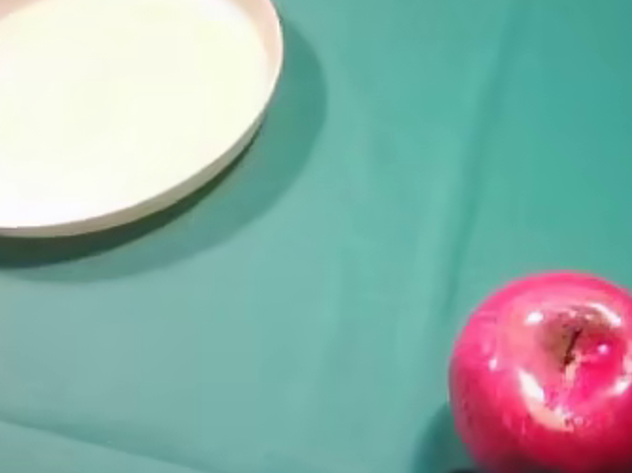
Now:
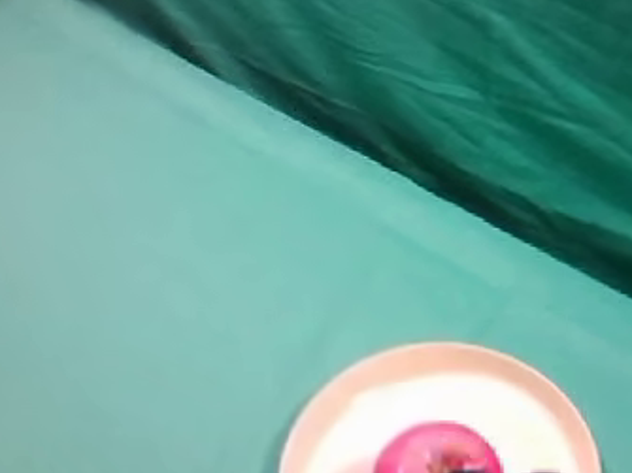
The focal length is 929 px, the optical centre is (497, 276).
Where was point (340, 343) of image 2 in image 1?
out of view
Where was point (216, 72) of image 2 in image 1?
out of view
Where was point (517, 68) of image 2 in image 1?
out of view
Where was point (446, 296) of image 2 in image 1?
out of view
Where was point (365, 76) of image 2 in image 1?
out of view
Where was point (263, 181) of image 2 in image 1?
out of view
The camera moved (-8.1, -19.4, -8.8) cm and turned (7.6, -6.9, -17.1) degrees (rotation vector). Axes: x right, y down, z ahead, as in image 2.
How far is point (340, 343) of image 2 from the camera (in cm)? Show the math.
Same point in image 1: out of view, so can't triangulate
Depth by eye ≈ 62.0 cm
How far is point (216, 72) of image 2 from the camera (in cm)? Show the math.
Same point in image 1: out of view, so can't triangulate
Depth by eye ≈ 82.0 cm
